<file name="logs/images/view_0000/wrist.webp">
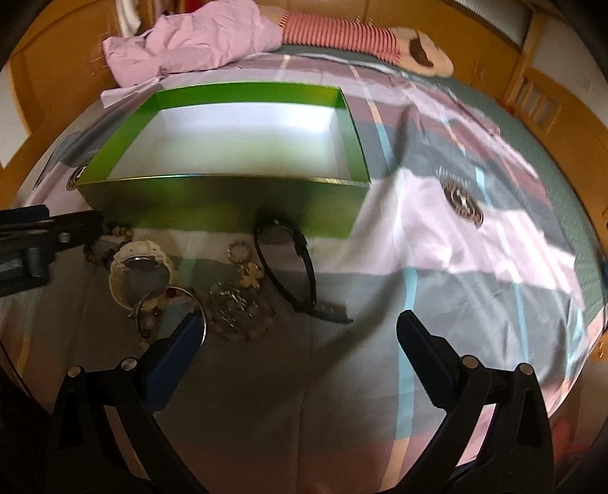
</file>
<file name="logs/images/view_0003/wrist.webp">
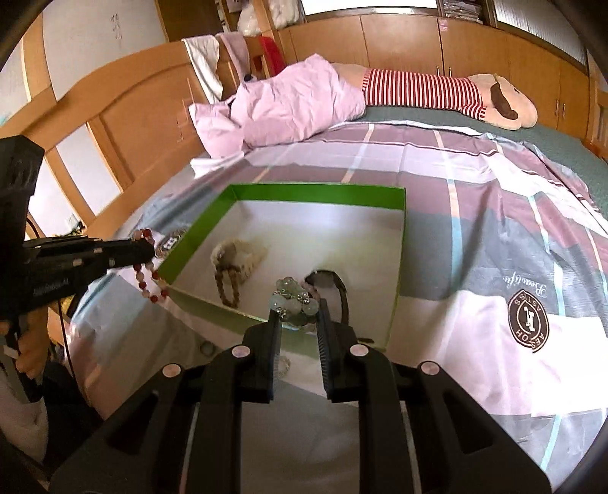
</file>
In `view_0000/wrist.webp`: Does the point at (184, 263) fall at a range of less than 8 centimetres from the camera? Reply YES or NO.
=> NO.
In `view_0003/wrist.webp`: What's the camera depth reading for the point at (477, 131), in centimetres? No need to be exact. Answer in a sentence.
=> Measured from the camera, the point at (477, 131) is 48 centimetres away.
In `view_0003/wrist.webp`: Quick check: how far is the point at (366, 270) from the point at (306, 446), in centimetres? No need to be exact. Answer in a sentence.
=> The distance separating the point at (366, 270) and the point at (306, 446) is roughly 21 centimetres.
